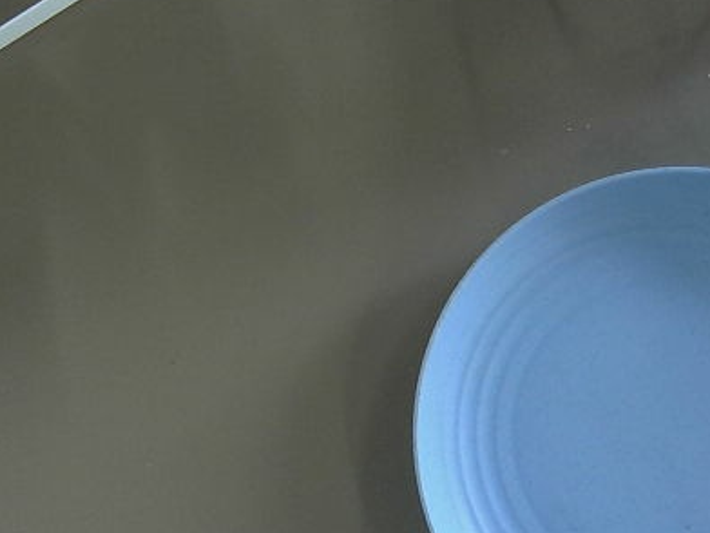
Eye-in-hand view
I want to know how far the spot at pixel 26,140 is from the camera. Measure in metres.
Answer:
0.396 m
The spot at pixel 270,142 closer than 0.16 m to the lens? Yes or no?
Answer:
No
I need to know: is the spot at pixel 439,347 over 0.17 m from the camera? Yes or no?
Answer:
Yes
